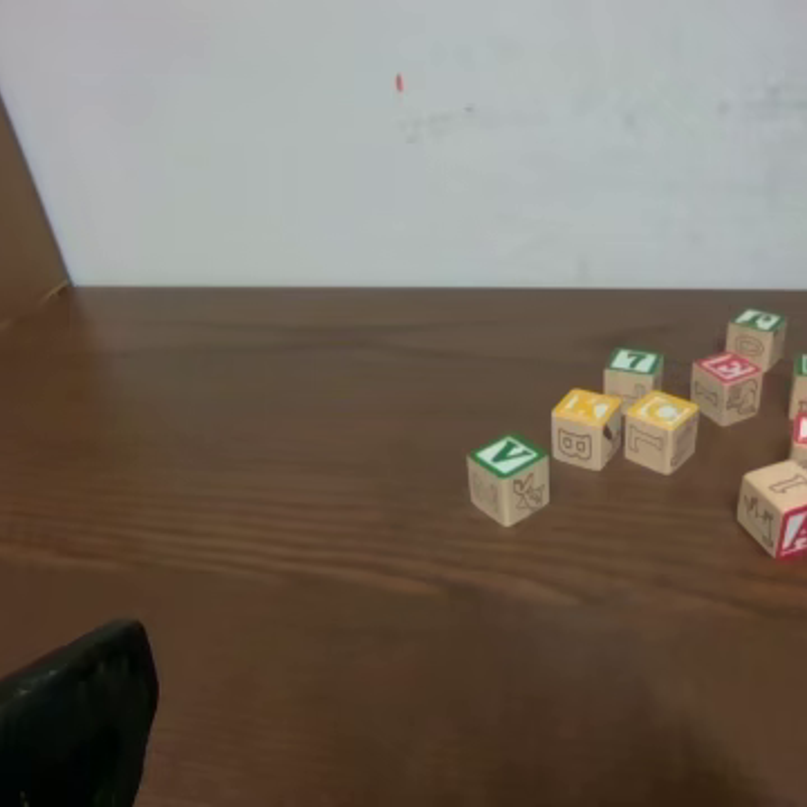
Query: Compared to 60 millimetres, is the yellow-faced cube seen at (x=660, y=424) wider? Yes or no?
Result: No.
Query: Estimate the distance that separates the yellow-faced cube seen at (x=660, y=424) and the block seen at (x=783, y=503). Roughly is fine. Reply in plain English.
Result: The yellow-faced cube seen at (x=660, y=424) and the block seen at (x=783, y=503) sit about 80 millimetres from each other.
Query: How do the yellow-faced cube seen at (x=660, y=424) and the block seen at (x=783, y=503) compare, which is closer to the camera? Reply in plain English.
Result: In this photo, of the yellow-faced cube seen at (x=660, y=424) and the block seen at (x=783, y=503), the one closer to the camera is the block.
